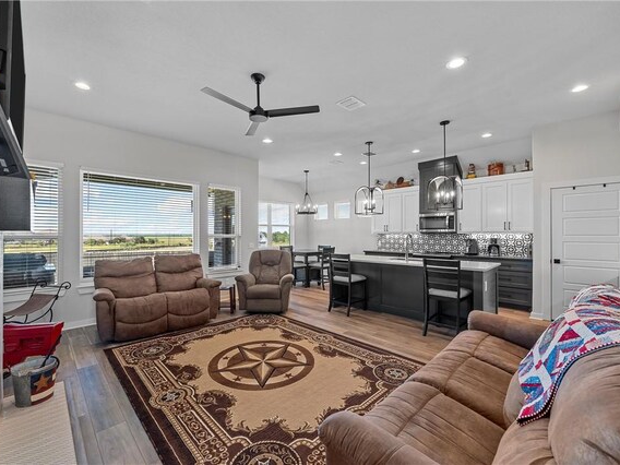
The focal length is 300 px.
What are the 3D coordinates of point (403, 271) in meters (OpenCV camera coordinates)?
(1.39, 0.58, 4.59)

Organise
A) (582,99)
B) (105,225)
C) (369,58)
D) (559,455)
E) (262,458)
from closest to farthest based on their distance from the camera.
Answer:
(559,455) < (262,458) < (369,58) < (582,99) < (105,225)

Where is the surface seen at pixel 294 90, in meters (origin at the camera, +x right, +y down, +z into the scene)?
(-0.18, -1.54, 3.27)

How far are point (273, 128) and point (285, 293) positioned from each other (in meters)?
2.51

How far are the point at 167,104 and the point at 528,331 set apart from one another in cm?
415

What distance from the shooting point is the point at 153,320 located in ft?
11.8

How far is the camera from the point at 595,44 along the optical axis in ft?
8.55

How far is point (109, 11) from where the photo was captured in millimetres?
2079

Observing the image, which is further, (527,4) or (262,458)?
(527,4)

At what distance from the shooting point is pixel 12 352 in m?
2.62

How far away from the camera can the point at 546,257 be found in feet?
14.8

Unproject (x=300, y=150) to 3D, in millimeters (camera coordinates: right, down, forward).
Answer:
(-187, -1551, 5708)

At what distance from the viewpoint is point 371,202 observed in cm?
490

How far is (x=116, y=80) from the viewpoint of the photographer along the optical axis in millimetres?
3012

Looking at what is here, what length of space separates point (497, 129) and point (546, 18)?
2.67 metres

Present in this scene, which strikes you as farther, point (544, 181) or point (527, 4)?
point (544, 181)

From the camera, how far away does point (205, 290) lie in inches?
163

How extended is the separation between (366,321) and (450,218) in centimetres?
312

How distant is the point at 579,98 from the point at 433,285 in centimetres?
273

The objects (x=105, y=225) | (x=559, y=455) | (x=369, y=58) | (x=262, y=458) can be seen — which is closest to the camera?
(x=559, y=455)

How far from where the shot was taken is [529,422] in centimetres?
106

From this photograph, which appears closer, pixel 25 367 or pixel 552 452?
pixel 552 452

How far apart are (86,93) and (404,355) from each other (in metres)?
4.46
